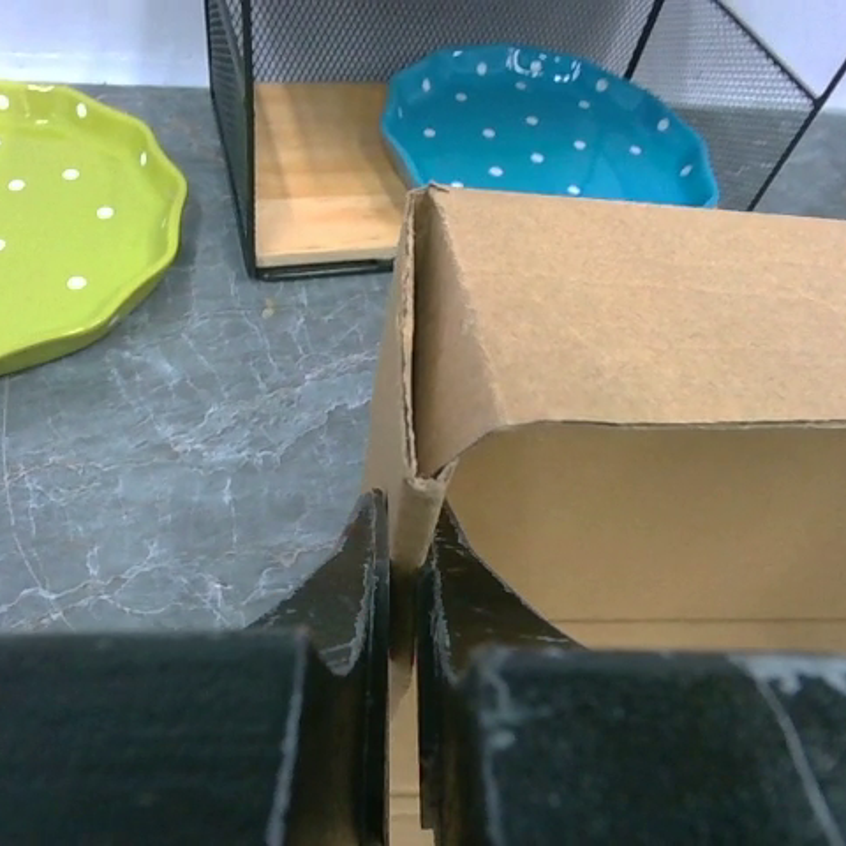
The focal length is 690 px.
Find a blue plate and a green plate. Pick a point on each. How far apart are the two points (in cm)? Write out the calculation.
Blue plate: pixel (510, 118), depth ≈ 42.1 cm
Green plate: pixel (13, 210), depth ≈ 33.2 cm
Offset in the image plane ≈ 26.6 cm
Depth offset = 42.1 - 33.2 = 8.9 cm
Straight-line distance = √(offset in the image plane² + depth offset²) = √(26.6² + 8.9²) = 28.0 cm
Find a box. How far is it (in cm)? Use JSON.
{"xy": [686, 418], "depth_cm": 9.2}
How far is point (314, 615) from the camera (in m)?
0.085
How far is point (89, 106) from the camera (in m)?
0.363
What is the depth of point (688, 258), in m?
0.119
